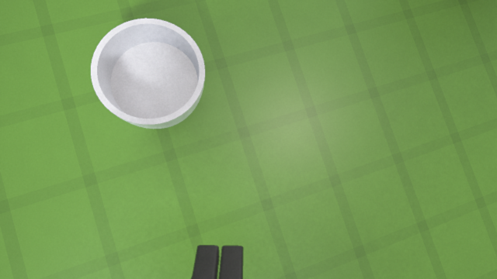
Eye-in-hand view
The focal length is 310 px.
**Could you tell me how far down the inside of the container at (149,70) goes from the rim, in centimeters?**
2

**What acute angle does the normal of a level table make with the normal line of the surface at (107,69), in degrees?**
86

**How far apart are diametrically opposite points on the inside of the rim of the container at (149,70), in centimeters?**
5

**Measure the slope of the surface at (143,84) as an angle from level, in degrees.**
0

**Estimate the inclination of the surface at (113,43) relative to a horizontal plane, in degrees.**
88

